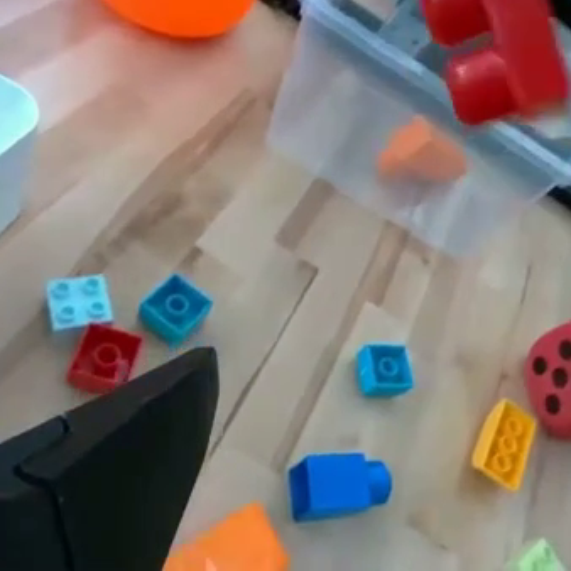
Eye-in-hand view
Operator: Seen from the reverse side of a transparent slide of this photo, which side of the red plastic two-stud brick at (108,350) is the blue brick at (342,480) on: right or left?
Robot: left
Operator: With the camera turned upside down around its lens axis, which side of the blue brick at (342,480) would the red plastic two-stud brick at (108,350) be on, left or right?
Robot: right
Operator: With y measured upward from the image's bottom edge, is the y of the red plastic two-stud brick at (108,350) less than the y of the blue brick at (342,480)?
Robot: no
